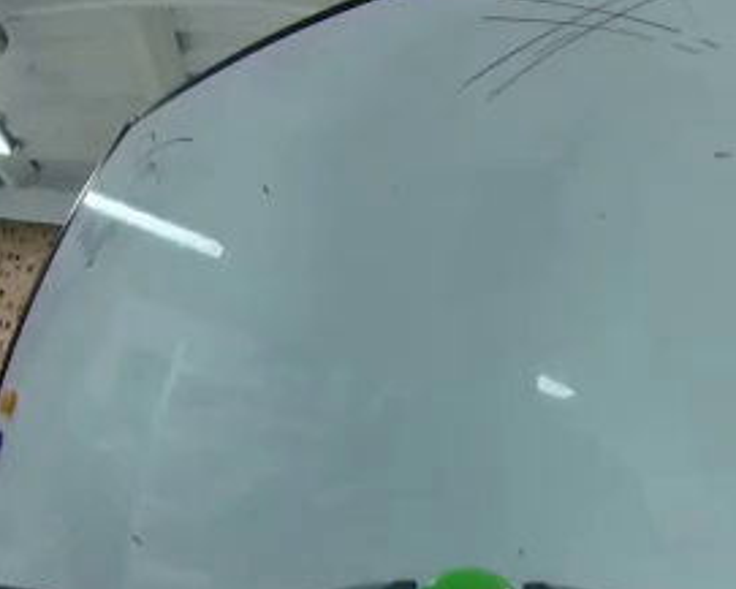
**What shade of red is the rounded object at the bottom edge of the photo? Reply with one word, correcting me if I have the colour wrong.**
Green

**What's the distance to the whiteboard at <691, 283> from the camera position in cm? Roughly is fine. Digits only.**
11

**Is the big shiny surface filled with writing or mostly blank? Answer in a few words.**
Mostly blank, a few marks

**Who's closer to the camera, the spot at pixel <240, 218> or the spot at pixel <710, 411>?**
spot at pixel <710, 411>

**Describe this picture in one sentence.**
A glossy whiteboard with a few dark marks and light reflections fills most of the view, with a rounded green object at the bottom edge and a bit of ceiling and a wall with holes at the left.

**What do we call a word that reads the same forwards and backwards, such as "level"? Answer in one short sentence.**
It is called a palindrome.

